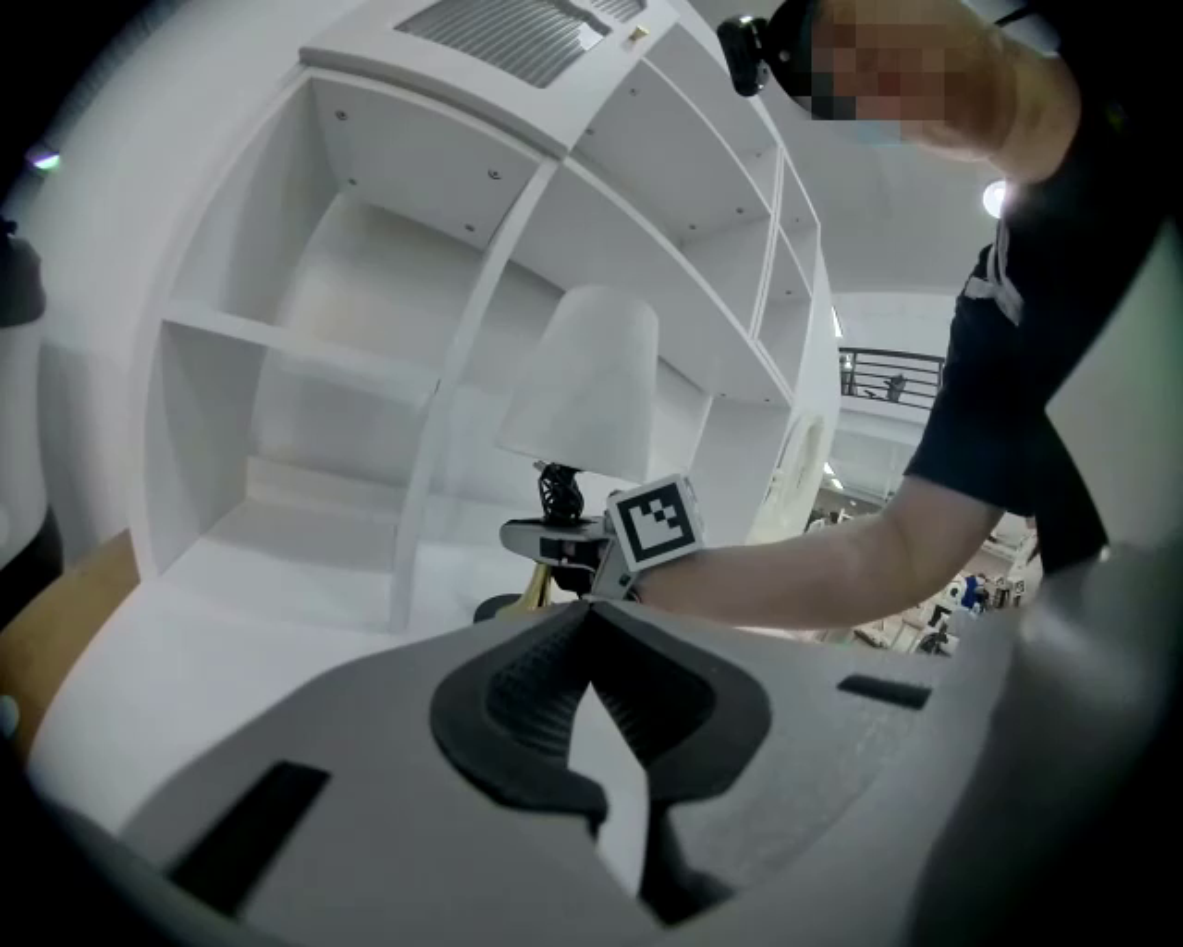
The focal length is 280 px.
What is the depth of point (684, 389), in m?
0.724
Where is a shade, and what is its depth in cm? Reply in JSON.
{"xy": [581, 405], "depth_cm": 21.8}
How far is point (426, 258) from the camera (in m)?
0.326
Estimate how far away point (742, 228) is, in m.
0.446
